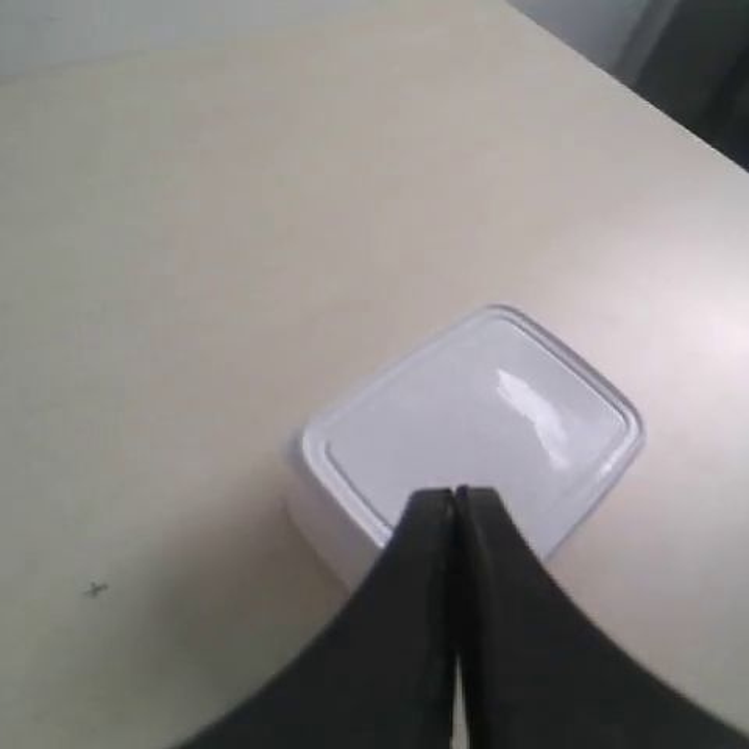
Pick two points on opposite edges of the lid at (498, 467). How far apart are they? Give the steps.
Physical span ≈ 12.7 cm
Opposite edges: (394, 363), (566, 535)
Span in pixels = √((566 - 394)² + (535 - 363)²) = 243 px
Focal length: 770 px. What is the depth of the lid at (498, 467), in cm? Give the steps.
Distance = focal length × physical span / span in pixels = 770 × 12.7 / 243 = 40.2 cm
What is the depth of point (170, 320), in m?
0.475
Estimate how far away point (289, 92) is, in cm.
67.4
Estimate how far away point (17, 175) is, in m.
0.514
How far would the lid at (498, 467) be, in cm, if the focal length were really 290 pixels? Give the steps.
Distance = focal length × physical span / span in pixels = 290 × 12.7 / 243 = 15.2 cm
